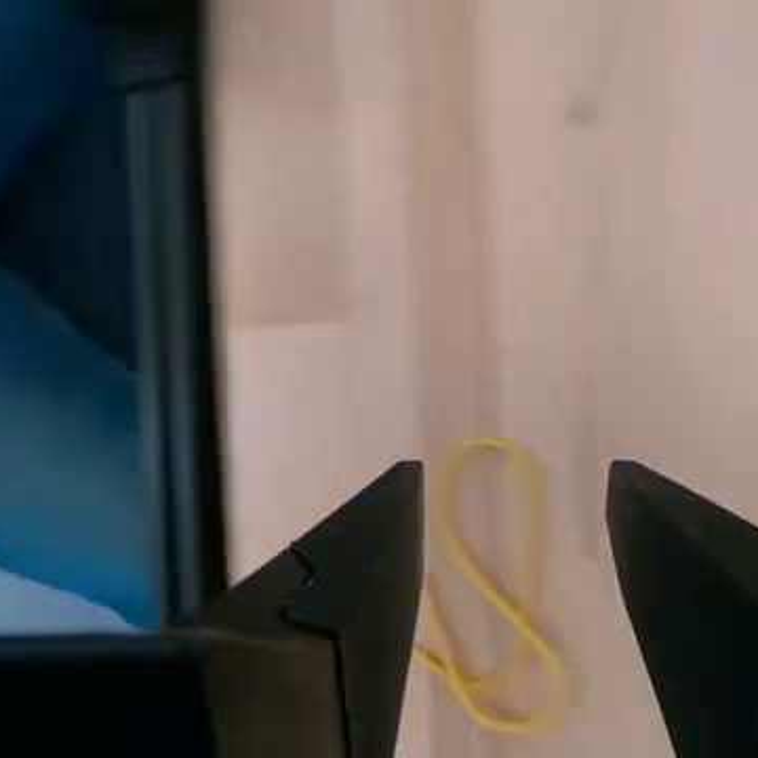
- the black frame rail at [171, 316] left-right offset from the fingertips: left by 108 millimetres
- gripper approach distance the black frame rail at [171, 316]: 127 millimetres
